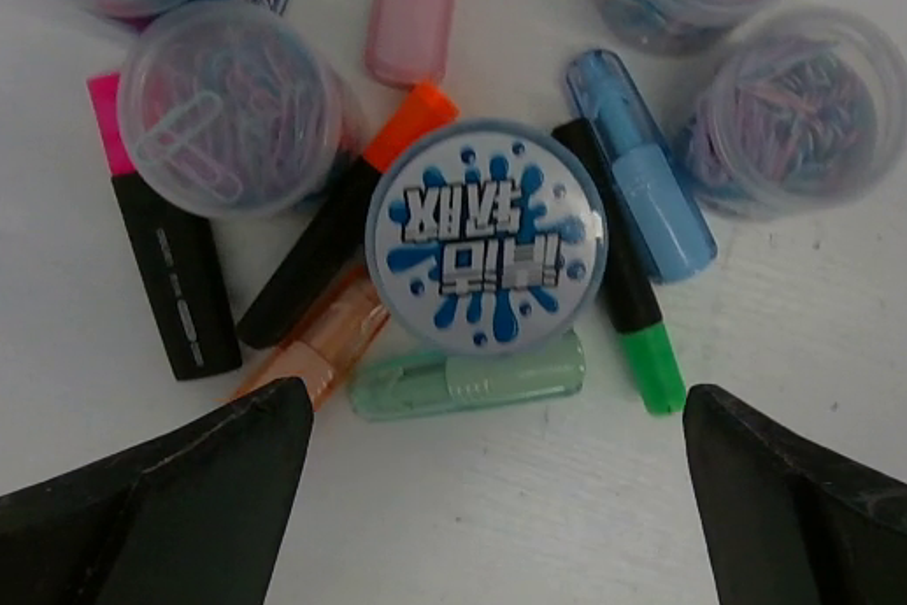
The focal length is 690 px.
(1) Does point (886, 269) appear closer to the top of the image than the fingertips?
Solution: Yes
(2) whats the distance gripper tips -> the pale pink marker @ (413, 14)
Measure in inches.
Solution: Roughly 5.6 inches
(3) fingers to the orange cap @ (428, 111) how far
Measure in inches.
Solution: Roughly 4.4 inches
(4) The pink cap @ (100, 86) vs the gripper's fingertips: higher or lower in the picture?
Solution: Higher
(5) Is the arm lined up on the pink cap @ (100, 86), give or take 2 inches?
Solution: No
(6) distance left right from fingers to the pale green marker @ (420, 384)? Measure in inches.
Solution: Left by 1.2 inches
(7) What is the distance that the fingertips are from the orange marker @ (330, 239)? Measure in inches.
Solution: Roughly 4.1 inches
